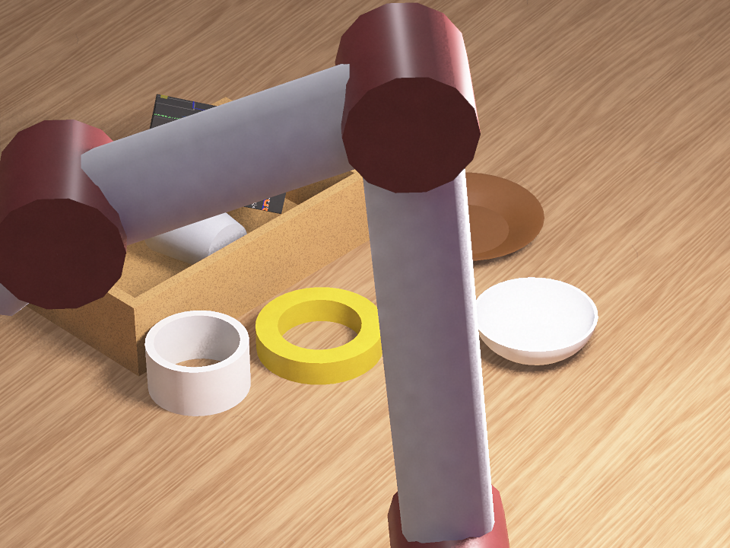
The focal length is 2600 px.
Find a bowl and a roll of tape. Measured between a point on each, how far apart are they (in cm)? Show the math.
Bowl: pixel (535, 320), depth ≈ 238.0 cm
Roll of tape: pixel (198, 381), depth ≈ 225.6 cm
Gap in the image plane ≈ 30.5 cm
Depth gap = 238.0 − 225.6 = 12.4 cm
Total distance = √(gap in the image plane² + depth gap²) = √(30.5² + 12.4²) = 32.9 cm
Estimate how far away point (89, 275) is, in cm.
163.7
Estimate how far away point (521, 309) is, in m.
2.383
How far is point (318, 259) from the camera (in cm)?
245.1
